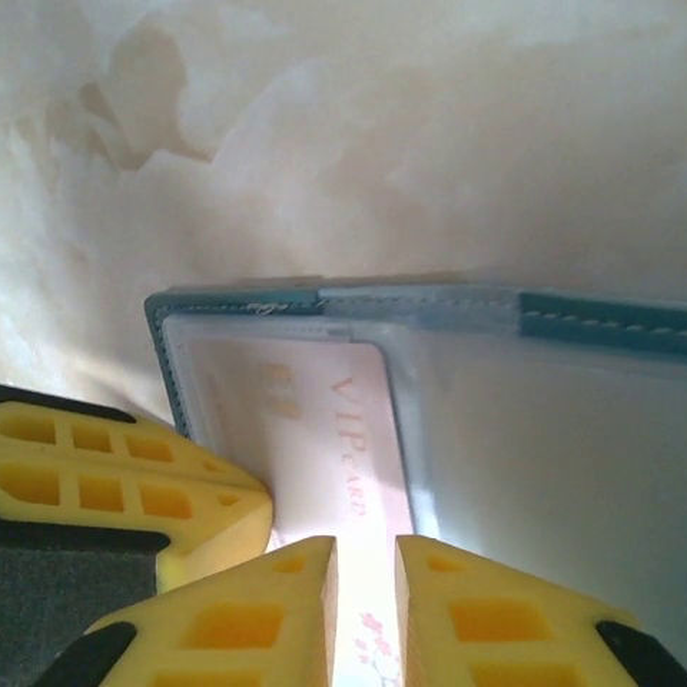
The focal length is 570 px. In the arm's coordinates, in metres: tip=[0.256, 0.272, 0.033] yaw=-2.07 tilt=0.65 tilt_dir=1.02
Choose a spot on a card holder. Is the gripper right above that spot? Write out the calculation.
Card holder: at (623, 450)
Where the gripper would land: (424, 504)
Gap right in the picture: about 0.031 m
Gap up in the picture: about 0.021 m
Picture right, in the arm's axes = (cos(yaw), sin(yaw)) = (cos(-2.07), sin(-2.07)) = (-0.479, -0.878)
Picture up, in the arm's axes = (-sin(yaw), cos(yaw)) = (0.878, -0.479)
Move = gap right * picture right + gap up * picture up = 0.031 * (-0.479, -0.878) + 0.021 * (0.878, -0.479) = (0.004, -0.037) m
New position = tip + move = (0.256, 0.272) + (0.004, -0.037) = (0.260, 0.235) m
Distance to move = sqrt(0.004^2 + (-0.037)^2) = 0.037 m
Lined up (within 0.02 m)? 0.037 >= 0.02, so no
